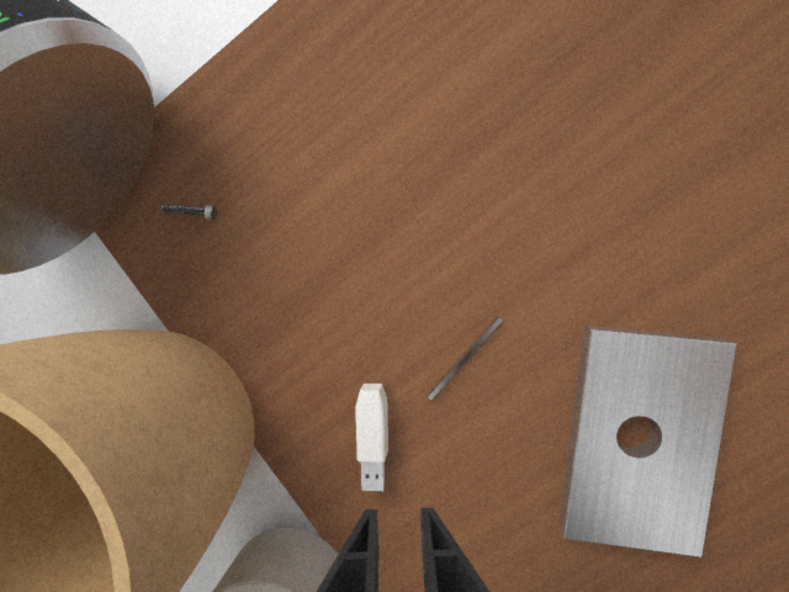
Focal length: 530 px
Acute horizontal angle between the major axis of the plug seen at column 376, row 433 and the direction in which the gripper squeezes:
90 deg
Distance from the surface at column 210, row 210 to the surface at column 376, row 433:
10.0 cm
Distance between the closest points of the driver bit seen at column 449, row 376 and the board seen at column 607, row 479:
2.8 cm
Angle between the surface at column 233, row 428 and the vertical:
8 deg
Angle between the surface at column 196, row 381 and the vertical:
6 deg
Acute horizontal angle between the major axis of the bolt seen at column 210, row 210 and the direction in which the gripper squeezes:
8 deg
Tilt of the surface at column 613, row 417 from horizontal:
0 deg
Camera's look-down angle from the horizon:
81 deg
